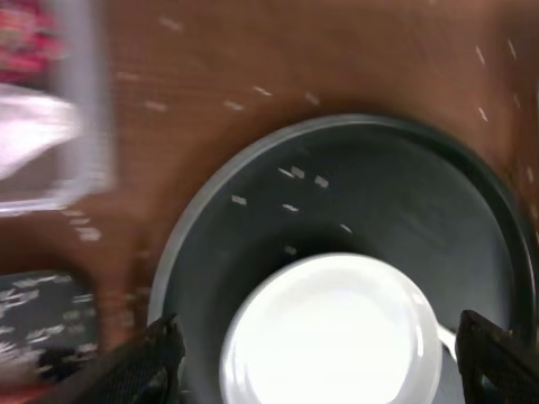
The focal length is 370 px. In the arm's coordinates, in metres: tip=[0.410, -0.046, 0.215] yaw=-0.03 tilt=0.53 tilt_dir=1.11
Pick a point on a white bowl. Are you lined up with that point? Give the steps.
White bowl: pixel (334, 342)
Going straight down, the gripper lands at: (258, 248)
Error right in the picture ≈ 0.068 m
Error up in the picture ≈ -0.086 m
Picture right, in the arm's axes = (cos(yaw), sin(yaw)) = (cos(-0.03), sin(-0.03)) = (1.000, -0.030)
Picture up, in the arm's axes = (-sin(yaw), cos(yaw)) = (0.030, 1.000)
Move = error right × picture right + error up × picture up = 0.068 × (1.000, -0.030) + (-0.086) × (0.030, 1.000) = (0.065, -0.088) m
Target = tip + move = (0.410, -0.046) + (0.065, -0.088) = (0.475, -0.134) m
Length of the move = √(0.065² + (-0.088)²) = 0.109 m
Lined up (within 0.02 m)? 0.109 ≥ 0.02, so no
